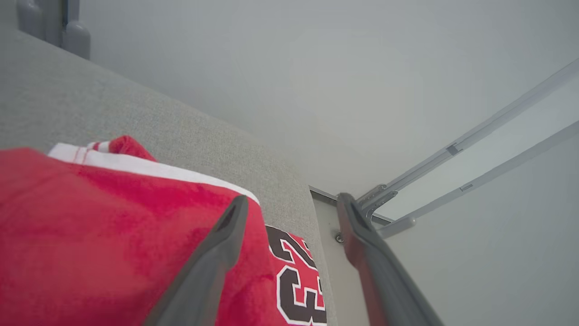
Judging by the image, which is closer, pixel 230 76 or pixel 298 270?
pixel 298 270

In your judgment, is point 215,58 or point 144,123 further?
point 215,58

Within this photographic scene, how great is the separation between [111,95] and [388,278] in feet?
0.868

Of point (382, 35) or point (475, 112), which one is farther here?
point (475, 112)

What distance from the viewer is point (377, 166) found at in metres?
0.720

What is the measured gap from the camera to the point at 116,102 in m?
0.204

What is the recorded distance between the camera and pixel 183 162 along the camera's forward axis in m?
0.207

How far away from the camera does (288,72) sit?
1.625ft

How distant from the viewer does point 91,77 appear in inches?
8.07

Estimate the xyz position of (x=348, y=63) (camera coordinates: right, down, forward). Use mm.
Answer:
(128, -258, 484)

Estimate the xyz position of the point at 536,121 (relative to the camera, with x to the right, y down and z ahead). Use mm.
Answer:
(691, -169, 588)

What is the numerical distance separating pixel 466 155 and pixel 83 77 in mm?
890

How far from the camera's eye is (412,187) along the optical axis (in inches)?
31.07

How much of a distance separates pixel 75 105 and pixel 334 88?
0.476 meters

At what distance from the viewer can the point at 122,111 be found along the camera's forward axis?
201mm

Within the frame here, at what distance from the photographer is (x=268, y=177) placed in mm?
267
